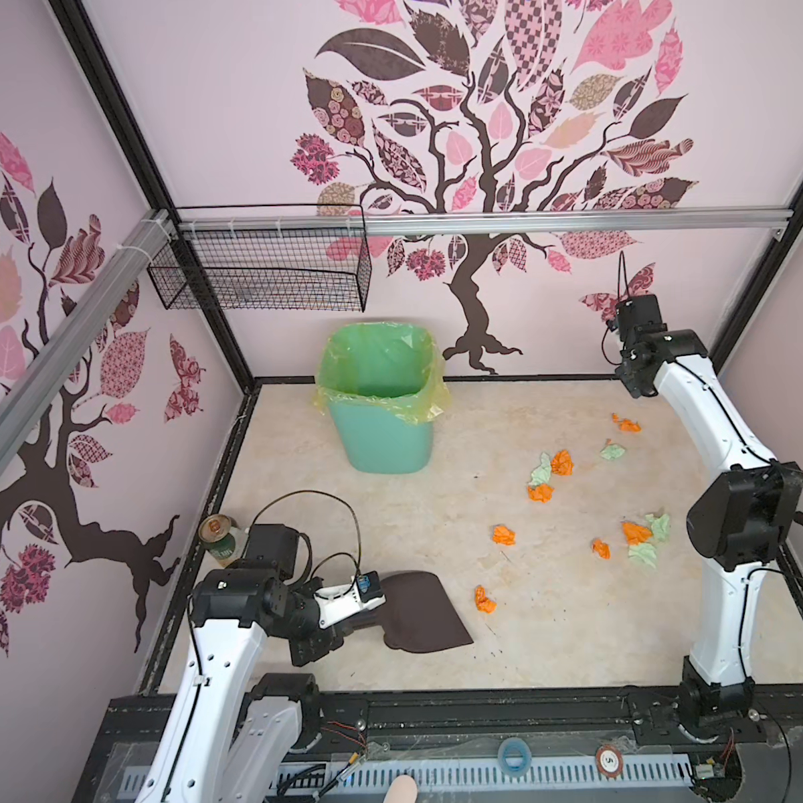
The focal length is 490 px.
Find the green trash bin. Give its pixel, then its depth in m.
(381, 383), 1.029 m
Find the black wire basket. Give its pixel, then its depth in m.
(328, 270), 0.819 m
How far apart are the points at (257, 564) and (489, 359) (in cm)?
79.4
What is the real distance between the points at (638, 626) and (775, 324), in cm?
73.2
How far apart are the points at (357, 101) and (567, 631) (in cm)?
95.9
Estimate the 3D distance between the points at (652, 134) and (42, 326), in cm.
98.8
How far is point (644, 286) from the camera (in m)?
1.10
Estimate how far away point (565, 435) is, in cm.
112.6
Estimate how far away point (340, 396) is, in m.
0.84
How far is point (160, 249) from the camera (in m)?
0.86
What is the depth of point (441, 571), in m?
0.92
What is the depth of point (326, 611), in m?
0.66
